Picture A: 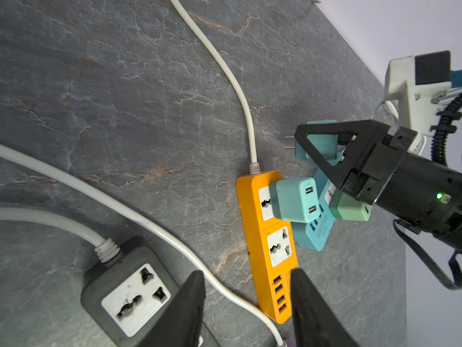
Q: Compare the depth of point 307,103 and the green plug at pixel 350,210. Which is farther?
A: point 307,103
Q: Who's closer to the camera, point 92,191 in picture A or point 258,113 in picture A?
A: point 92,191 in picture A
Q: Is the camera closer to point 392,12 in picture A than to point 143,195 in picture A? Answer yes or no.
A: no
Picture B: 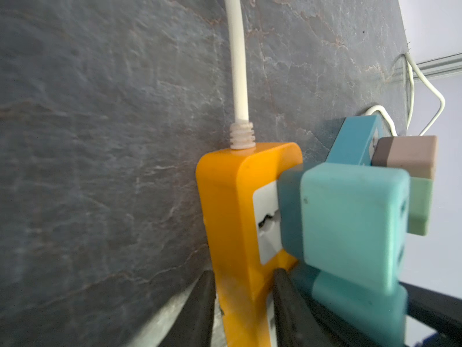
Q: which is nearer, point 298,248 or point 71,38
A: point 71,38
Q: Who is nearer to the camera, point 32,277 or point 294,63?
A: point 32,277
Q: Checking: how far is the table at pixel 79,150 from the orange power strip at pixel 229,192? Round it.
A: roughly 5 cm
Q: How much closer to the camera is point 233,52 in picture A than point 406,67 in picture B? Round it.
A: 19 cm
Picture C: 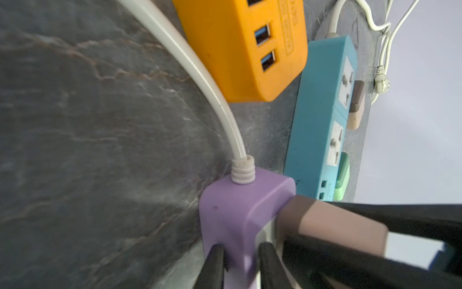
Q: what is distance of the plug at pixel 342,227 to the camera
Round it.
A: roughly 8 cm
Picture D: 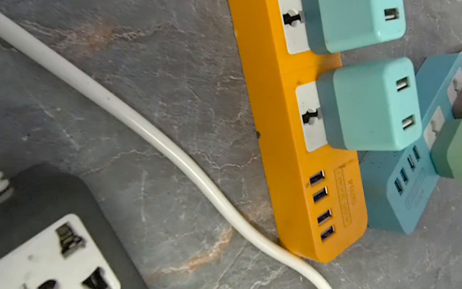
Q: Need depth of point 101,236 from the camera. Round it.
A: roughly 15 cm
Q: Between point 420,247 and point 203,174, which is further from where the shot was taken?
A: point 420,247
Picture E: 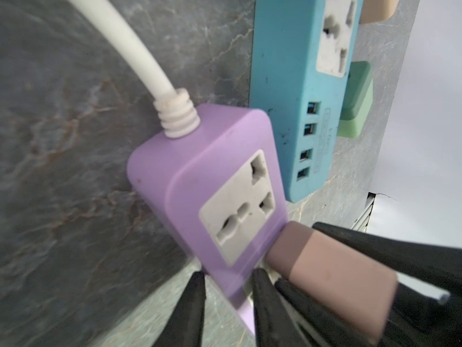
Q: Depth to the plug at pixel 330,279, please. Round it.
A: roughly 8 cm
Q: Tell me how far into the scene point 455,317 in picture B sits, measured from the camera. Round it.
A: roughly 8 cm
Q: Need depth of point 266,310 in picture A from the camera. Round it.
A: roughly 23 cm
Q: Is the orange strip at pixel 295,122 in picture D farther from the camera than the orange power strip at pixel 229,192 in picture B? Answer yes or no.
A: yes
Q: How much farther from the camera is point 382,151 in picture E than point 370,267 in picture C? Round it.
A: 38 cm
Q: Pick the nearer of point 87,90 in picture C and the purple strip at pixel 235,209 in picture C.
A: point 87,90 in picture C
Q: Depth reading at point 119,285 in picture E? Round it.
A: roughly 8 cm
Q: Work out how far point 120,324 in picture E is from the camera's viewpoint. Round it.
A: roughly 9 cm
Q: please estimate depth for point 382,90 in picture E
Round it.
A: roughly 29 cm
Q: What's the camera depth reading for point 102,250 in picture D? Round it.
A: roughly 15 cm
